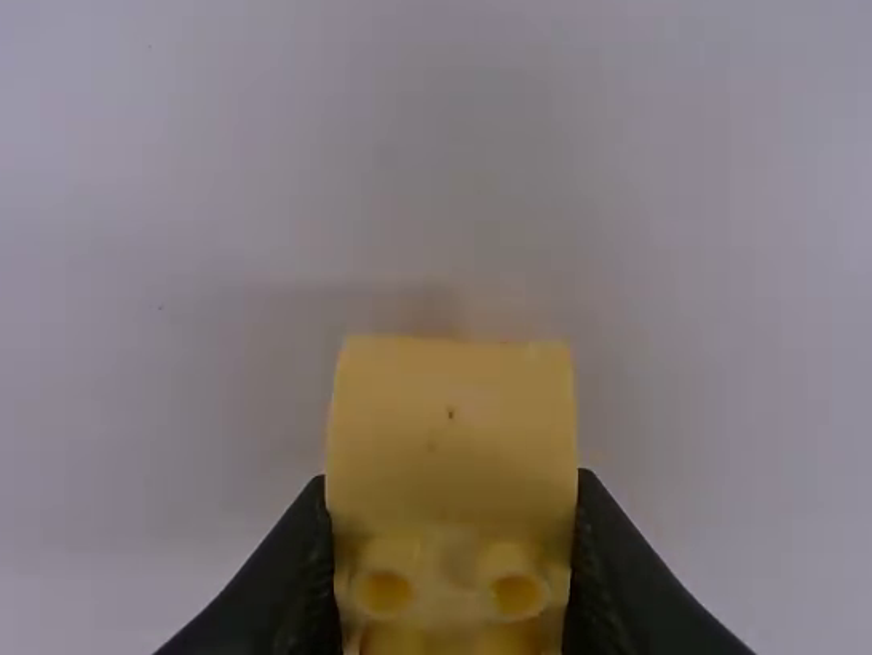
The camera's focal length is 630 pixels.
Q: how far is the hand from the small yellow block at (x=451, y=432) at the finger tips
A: That's about 2.2 centimetres.
